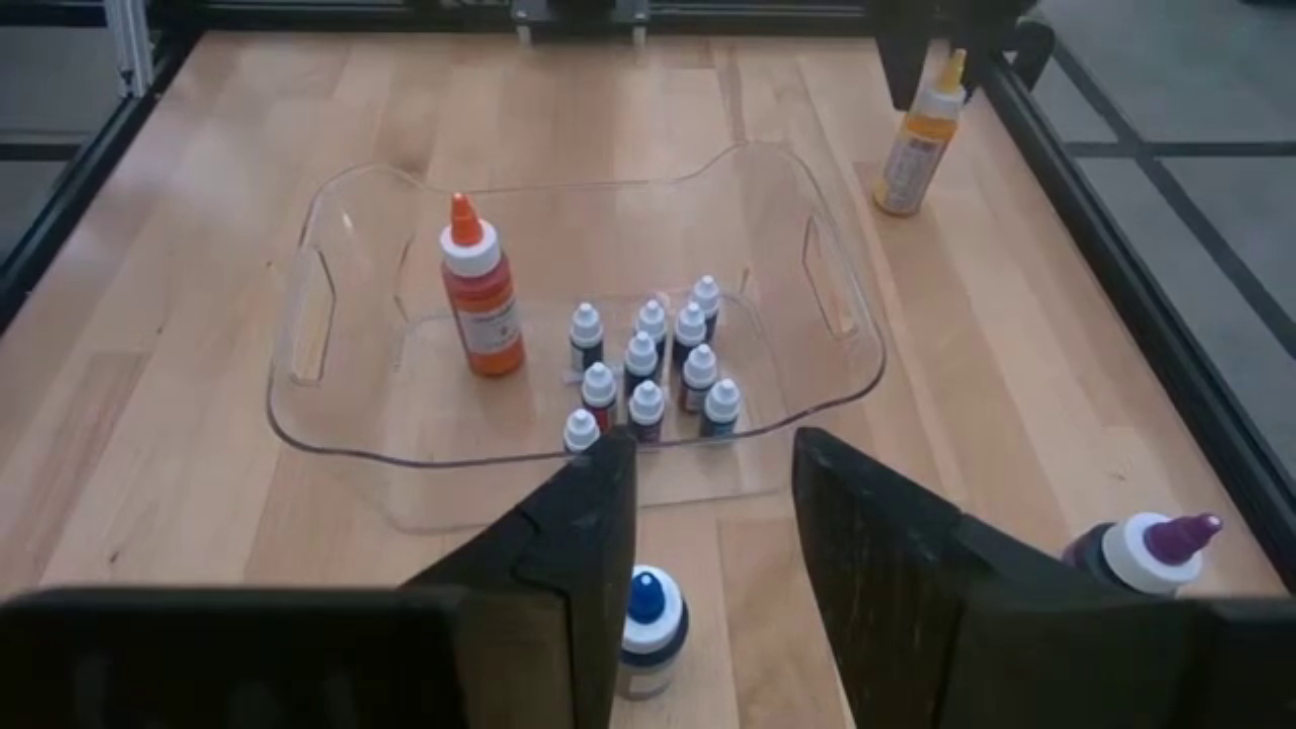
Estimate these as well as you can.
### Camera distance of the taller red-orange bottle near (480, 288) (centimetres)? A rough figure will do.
That's 33 centimetres.

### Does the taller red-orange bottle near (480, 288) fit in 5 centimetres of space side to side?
Yes

